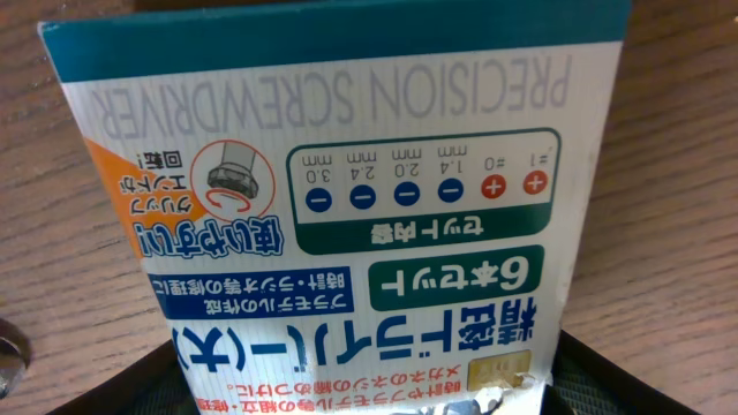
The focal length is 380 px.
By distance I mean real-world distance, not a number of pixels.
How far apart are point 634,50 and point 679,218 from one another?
0.040m

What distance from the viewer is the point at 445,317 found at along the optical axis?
0.063 meters

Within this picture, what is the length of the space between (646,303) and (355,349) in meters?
0.076

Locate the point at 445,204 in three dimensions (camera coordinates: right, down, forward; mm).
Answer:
(12, 0, 55)

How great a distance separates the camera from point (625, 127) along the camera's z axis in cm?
7.3

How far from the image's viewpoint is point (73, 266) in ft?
0.292

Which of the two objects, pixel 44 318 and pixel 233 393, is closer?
pixel 233 393

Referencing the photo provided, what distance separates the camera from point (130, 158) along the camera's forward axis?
5.2 centimetres

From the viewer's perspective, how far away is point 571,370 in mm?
67

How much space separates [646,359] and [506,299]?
0.069 meters

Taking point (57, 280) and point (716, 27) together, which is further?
point (57, 280)

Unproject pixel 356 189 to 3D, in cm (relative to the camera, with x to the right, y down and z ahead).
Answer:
(-0.1, -0.2, 5.4)

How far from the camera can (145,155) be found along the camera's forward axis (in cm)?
5.2

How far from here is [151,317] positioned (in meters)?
0.095

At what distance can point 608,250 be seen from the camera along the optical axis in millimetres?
85

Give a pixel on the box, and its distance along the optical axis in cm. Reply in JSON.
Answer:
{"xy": [346, 208], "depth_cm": 5.5}

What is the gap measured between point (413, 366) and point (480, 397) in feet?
0.052
